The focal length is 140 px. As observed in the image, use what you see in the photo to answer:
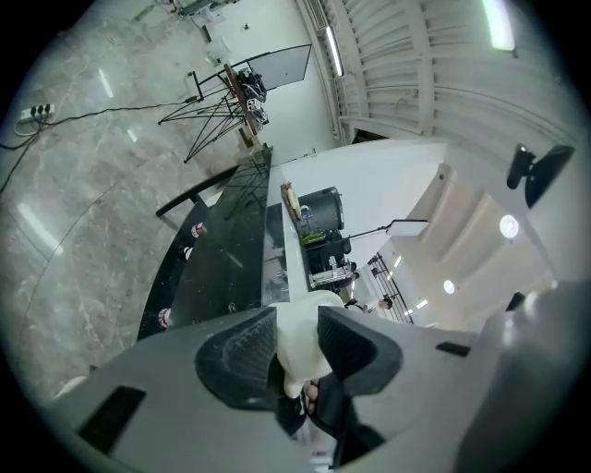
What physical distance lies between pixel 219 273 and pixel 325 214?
5.442ft

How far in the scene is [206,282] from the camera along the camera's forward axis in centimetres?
16.7

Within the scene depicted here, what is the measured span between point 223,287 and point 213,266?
45mm

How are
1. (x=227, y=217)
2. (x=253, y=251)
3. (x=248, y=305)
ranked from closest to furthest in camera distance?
1. (x=248, y=305)
2. (x=253, y=251)
3. (x=227, y=217)

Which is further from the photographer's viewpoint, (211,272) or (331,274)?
(331,274)

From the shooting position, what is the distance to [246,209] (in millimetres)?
260

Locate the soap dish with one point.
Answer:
(297,337)

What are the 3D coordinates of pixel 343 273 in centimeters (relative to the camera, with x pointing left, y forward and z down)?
(-21.0, 60.0, 16.5)

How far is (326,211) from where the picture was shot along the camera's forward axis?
1.71m

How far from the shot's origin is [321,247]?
2.09 metres

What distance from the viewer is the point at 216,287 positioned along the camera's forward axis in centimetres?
15.6

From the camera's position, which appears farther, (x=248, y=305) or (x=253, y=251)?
(x=253, y=251)

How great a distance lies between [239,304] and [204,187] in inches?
31.98

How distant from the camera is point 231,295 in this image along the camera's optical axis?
0.14 m

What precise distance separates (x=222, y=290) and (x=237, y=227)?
4.40 inches

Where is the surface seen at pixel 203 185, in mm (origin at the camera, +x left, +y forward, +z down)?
(536, 682, -299)

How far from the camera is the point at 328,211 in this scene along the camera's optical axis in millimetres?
1707

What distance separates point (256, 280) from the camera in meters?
0.15
